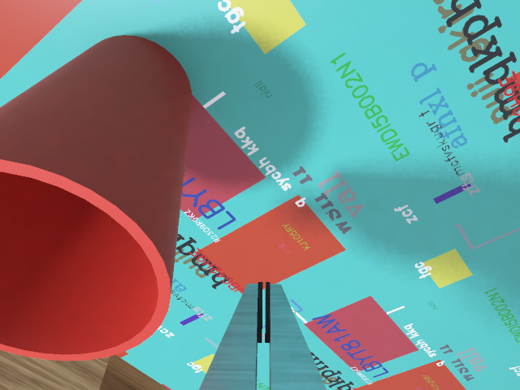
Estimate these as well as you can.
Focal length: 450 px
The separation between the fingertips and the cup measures 2.9 inches.
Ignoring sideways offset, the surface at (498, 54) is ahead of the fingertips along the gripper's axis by 3.2 inches.
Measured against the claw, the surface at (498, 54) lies right.
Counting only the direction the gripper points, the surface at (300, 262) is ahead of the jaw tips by 3.0 inches.
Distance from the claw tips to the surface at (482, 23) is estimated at 5.1 inches.
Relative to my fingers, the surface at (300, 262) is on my right.
